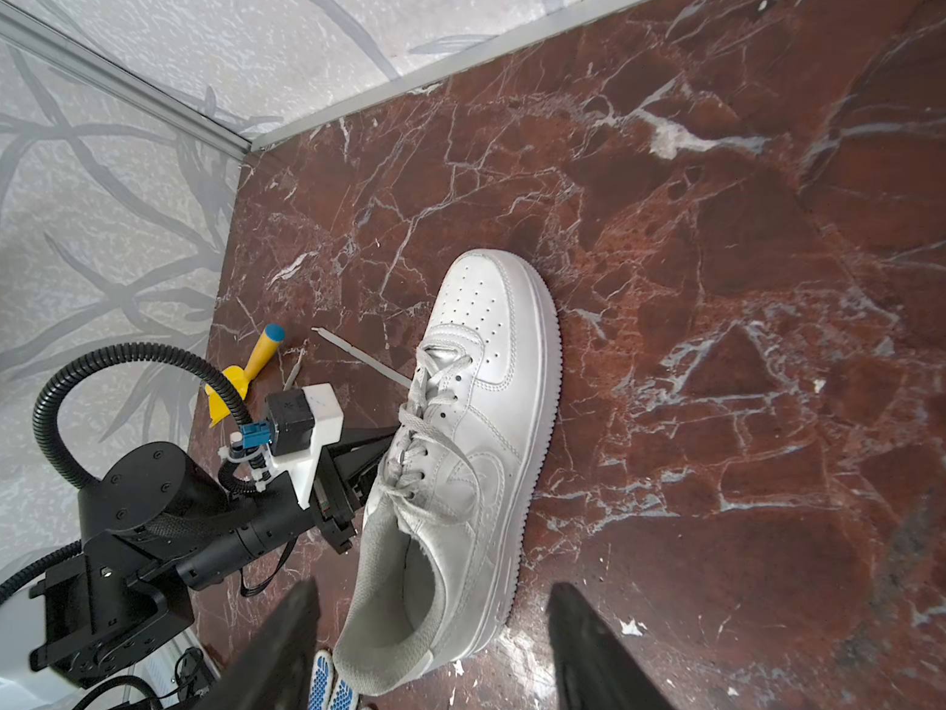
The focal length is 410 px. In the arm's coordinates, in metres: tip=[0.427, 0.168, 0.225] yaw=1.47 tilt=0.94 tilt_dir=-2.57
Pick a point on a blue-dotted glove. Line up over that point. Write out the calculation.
Blue-dotted glove: pixel (334, 700)
Spot straight below the gripper: (648, 510)
Offset right in the picture ~ -0.294 m
Offset up in the picture ~ -0.184 m
Picture right, in the arm's axes = (cos(yaw), sin(yaw)) = (cos(1.47), sin(1.47)) = (0.101, 0.995)
Picture up, in the arm's axes = (-sin(yaw), cos(yaw)) = (-0.995, 0.101)
Move = offset right * picture right + offset up * picture up = -0.294 * (0.101, 0.995) + (-0.184) * (-0.995, 0.101) = (0.153, -0.311) m
New position = tip + move = (0.427, 0.168) + (0.153, -0.311) = (0.580, -0.143) m
Length of the move = sqrt(0.153**2 + (-0.311)**2) = 0.347 m
Lined up already (within 0.02 m)? 0.347 >= 0.02, so no
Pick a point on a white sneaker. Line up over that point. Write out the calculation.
White sneaker: pixel (448, 502)
Spot straight below the gripper: (648, 510)
Offset right in the picture ~ -0.091 m
Offset up in the picture ~ 0.005 m
Picture right, in the arm's axes = (cos(yaw), sin(yaw)) = (cos(1.47), sin(1.47)) = (0.101, 0.995)
Picture up, in the arm's axes = (-sin(yaw), cos(yaw)) = (-0.995, 0.101)
Move = offset right * picture right + offset up * picture up = -0.091 * (0.101, 0.995) + 0.005 * (-0.995, 0.101) = (-0.014, -0.090) m
New position = tip + move = (0.427, 0.168) + (-0.014, -0.090) = (0.413, 0.078) m
Length of the move = sqrt((-0.014)**2 + (-0.090)**2) = 0.091 m
Lined up already (within 0.02 m)? 0.091 >= 0.02, so no
